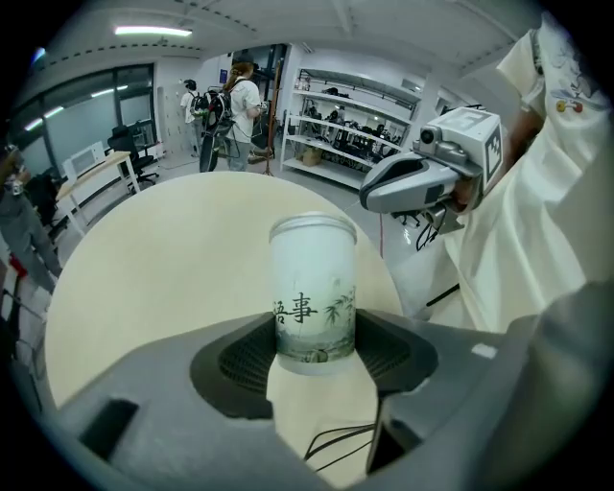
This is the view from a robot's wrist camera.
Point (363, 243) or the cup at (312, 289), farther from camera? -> Point (363, 243), I'd say.
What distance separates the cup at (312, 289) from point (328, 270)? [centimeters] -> I'd say 1.3 centimeters.
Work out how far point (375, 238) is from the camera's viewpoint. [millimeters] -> Roughly 1693 millimeters.
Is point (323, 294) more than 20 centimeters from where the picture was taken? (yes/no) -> no
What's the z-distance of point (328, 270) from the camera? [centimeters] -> Somewhere near 7.6 centimeters.
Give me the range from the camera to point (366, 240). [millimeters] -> Close to 400 millimeters.
